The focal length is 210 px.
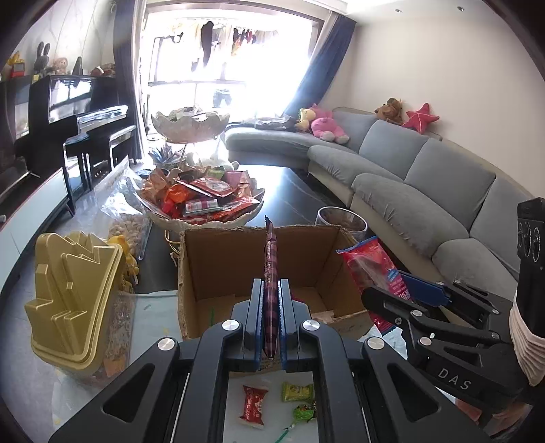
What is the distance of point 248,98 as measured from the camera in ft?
10.800

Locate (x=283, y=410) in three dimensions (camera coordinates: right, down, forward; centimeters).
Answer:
(1.8, 23.8, 20.4)

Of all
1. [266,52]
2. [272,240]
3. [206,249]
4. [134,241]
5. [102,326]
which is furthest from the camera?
[266,52]

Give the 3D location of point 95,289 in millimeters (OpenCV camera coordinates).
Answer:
(-215, 71, 185)

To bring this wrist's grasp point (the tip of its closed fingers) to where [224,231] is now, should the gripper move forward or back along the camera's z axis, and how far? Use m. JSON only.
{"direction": "forward", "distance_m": 0.129}

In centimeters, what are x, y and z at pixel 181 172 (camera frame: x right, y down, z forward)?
(-22.2, -14.9, 48.0)

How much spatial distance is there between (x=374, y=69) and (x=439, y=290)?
2.805 metres

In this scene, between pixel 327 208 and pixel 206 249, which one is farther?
pixel 327 208

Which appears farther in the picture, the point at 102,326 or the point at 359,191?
the point at 359,191

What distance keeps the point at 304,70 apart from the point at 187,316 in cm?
293.4

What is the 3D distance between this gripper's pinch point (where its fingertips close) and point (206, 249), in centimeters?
15.9

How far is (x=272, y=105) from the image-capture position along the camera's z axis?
326.3 cm

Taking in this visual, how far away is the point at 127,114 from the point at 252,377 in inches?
103.61

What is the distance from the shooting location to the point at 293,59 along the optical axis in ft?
8.245

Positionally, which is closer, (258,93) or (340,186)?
(340,186)

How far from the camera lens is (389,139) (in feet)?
5.122

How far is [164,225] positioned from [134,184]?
0.663ft

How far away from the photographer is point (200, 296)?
320 mm

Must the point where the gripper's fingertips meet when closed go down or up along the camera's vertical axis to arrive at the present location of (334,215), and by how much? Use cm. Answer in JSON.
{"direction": "up", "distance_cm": 6.8}

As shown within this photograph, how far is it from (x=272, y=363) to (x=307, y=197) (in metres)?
0.630

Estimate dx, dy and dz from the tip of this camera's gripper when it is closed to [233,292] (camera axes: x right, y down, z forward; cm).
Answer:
(-6.0, 6.5, 20.4)

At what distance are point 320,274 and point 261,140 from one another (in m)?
1.583

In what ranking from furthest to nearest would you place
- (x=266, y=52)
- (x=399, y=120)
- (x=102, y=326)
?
1. (x=266, y=52)
2. (x=399, y=120)
3. (x=102, y=326)

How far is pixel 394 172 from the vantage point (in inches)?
58.92

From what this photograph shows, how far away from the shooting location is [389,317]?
0.112 meters

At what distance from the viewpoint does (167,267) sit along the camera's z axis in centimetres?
38.8

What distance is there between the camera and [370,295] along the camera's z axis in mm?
130
